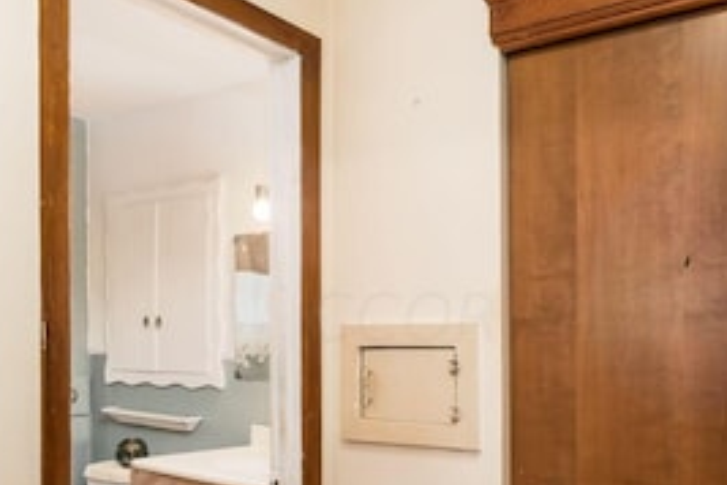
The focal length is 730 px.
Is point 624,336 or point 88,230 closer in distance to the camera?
point 624,336

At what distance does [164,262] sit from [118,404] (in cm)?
83

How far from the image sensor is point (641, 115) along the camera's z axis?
1.55 metres

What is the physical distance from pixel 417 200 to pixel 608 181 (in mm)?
508

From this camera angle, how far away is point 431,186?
73.6 inches

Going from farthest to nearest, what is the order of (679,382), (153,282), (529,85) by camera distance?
(153,282) → (529,85) → (679,382)

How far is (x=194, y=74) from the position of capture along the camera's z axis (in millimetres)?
3387

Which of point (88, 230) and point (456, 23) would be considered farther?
point (88, 230)

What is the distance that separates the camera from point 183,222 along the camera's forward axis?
3.64 meters

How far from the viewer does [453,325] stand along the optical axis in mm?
1793

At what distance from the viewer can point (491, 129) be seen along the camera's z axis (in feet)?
5.83

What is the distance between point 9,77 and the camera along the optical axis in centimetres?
144

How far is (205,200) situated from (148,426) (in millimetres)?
1171

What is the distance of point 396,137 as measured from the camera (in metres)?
1.96

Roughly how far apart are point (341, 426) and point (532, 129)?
93 centimetres

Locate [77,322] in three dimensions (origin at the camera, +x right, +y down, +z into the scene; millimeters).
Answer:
(-1447, 444, 4091)

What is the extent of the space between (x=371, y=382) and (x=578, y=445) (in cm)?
59

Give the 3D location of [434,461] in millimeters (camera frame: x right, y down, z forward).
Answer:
(188, 559, 1800)

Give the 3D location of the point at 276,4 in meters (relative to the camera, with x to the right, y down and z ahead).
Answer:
(-0.20, -0.60, 1.99)

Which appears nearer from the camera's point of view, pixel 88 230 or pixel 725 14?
pixel 725 14

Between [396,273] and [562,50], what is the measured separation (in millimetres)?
687

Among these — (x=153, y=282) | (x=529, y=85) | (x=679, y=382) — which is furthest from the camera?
(x=153, y=282)

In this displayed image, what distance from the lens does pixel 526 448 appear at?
1.65m
